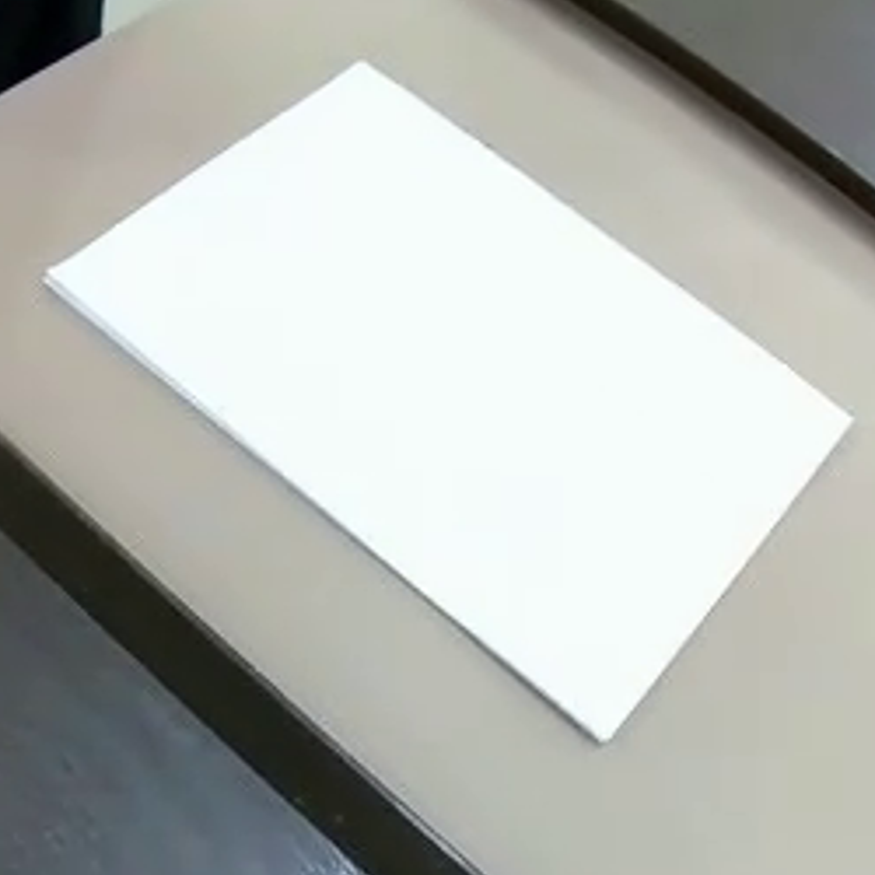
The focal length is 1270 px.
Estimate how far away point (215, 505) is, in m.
0.477
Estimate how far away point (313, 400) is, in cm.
50.7
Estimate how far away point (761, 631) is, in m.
0.505
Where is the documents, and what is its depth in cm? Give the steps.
Position in the image: (453, 376)
Opposite edges: (215, 159), (728, 582)
Span in pixels = √((728 − 215)² + (582 − 159)²) = 665 px
Real span ≈ 29.6 cm
Distance from the camera = focal length × real span ÷ span in pixels = 1270 × 29.6 ÷ 665 = 56.5 cm
